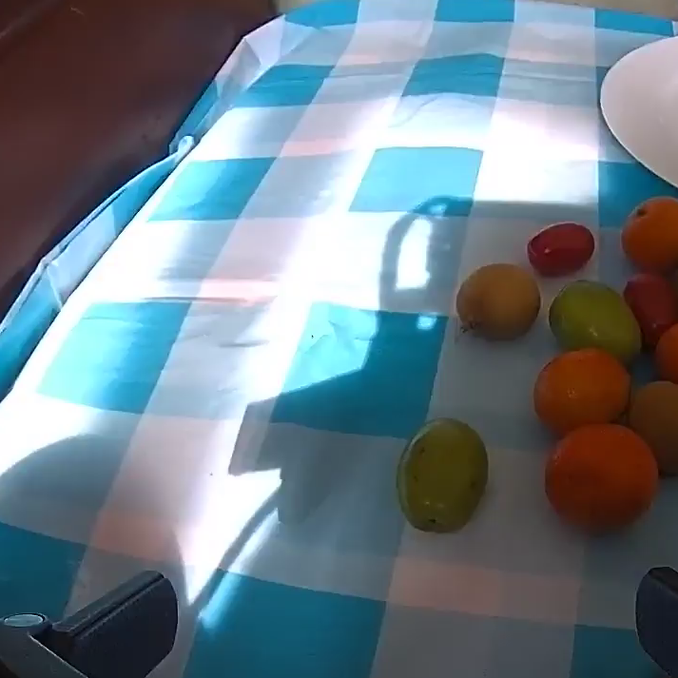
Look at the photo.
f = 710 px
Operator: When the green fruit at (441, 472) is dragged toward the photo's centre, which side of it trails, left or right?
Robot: right
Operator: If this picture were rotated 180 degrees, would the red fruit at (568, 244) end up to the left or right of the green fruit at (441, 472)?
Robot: left
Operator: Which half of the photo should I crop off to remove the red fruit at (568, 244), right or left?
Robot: right
